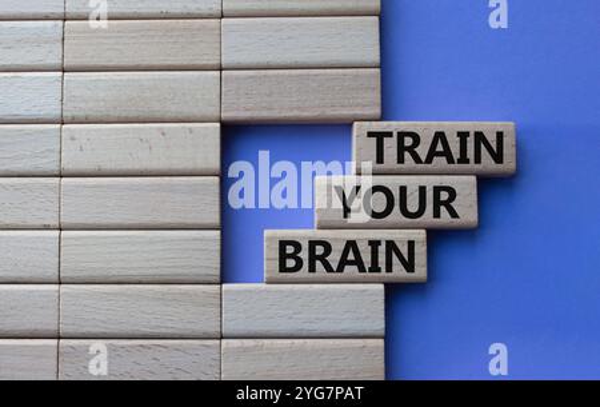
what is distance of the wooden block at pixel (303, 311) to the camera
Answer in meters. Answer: roughly 0.505 m
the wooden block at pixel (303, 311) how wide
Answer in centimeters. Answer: roughly 2.4 cm
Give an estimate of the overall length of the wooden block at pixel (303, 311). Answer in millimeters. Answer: roughly 75 mm
